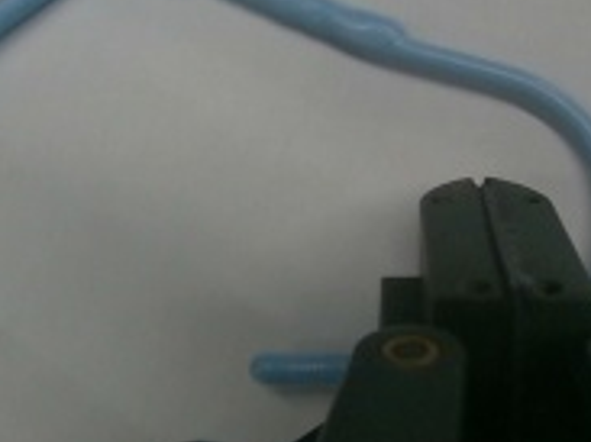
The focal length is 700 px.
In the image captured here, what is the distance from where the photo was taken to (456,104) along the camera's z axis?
11.2 centimetres

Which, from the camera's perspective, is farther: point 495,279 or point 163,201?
point 163,201

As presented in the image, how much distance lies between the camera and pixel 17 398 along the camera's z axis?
0.118 metres

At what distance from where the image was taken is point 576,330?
0.232 ft

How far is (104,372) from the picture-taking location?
11.6cm

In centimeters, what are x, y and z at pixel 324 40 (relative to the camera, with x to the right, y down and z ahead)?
(0.5, -3.0, 11.6)

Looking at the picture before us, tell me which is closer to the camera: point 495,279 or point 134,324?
point 495,279

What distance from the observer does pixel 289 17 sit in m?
0.118

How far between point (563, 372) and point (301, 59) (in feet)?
0.223

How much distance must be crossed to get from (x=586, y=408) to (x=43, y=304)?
0.085 m

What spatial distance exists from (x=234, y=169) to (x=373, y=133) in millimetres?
23

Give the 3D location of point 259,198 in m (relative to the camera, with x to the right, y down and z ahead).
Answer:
(-0.005, -0.004, 0.115)

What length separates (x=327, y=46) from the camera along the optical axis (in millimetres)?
116

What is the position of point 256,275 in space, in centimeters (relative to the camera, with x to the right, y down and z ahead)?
(-0.6, 0.9, 11.4)

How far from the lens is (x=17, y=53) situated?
124mm

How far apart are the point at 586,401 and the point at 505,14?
0.070 metres

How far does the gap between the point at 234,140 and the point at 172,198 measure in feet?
0.044

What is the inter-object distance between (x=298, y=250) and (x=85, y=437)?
43mm

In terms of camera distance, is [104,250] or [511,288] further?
[104,250]

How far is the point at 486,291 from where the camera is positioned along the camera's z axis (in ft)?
0.239

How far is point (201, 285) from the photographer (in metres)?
0.115
